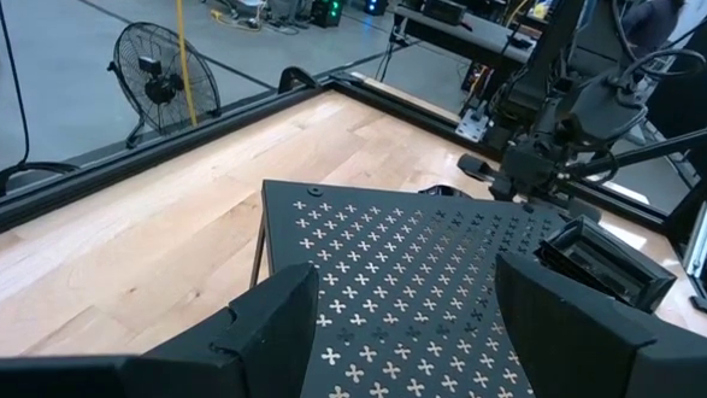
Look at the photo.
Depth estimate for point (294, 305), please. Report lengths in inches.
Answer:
Looks like 3.3 inches.
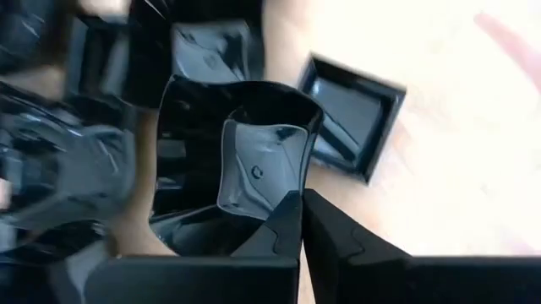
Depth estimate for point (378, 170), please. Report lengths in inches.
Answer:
Looks like 6.9 inches.
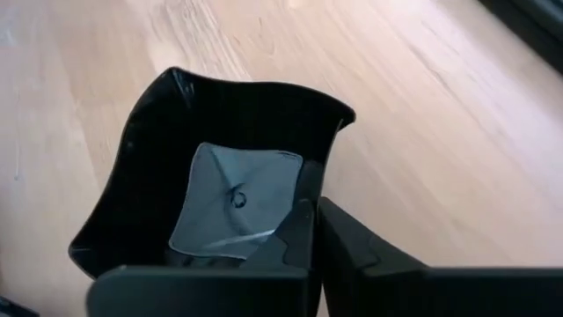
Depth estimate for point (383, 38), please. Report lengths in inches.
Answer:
Looks like 6.8 inches.
